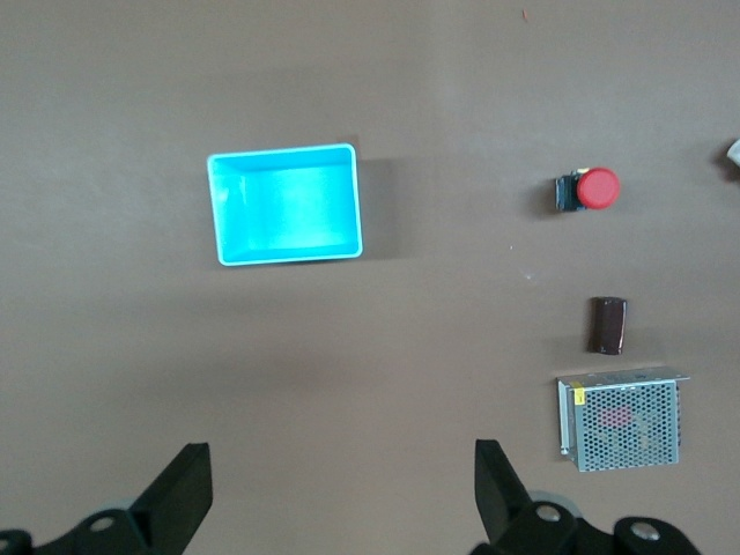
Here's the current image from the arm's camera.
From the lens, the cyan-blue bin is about 0.512 meters away.
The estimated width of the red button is 0.038 meters.
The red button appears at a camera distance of 0.419 meters.
